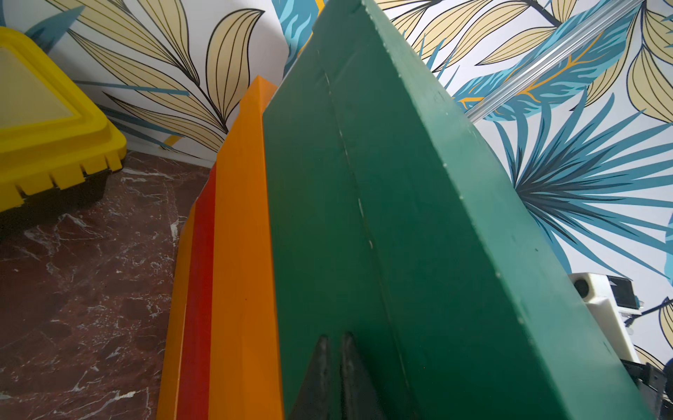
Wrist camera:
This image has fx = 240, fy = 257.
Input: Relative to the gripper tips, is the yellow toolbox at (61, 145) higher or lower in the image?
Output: Higher
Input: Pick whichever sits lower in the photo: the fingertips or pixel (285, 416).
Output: Pixel (285, 416)
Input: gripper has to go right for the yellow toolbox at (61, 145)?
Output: Nope
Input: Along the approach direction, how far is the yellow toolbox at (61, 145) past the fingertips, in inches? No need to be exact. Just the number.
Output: 8
